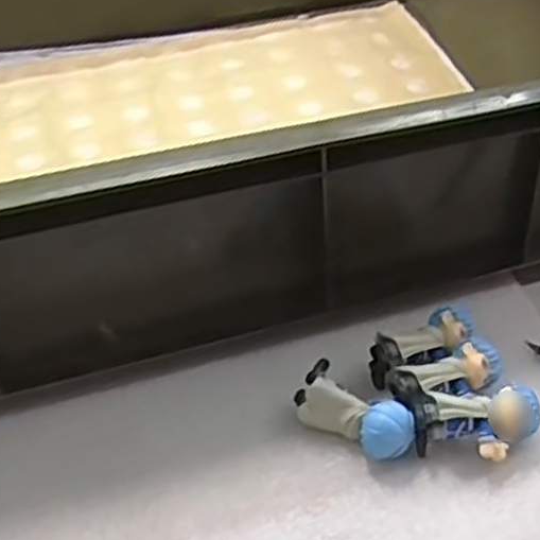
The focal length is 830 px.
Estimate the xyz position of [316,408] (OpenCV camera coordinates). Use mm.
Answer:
(23, 70, 413)

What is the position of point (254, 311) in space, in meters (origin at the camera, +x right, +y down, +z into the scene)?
(-0.008, 0.024, 0.462)

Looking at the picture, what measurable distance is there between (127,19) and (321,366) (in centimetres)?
46.9

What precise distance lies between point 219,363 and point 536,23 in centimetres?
30.6

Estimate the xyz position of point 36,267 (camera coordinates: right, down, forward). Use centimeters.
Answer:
(-11.1, 0.1, 42.8)

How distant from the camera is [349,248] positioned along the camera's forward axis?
0.45 metres

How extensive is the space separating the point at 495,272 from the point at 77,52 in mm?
426

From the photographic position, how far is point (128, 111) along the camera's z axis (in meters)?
0.67

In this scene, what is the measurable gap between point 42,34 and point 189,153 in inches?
16.82

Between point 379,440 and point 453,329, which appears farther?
point 453,329

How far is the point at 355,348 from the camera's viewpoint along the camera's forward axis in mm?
453

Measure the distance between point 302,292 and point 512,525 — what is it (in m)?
0.17

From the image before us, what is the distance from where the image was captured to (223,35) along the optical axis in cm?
75.2

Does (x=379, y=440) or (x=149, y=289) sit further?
(x=149, y=289)

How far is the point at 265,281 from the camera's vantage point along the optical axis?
451 millimetres

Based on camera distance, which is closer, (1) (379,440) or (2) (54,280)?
(1) (379,440)

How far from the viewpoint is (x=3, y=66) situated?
73.9 centimetres

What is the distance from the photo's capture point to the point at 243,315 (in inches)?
18.20

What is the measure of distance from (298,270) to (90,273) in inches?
4.11

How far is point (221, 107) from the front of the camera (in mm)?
662

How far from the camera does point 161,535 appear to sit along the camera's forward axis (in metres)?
0.38
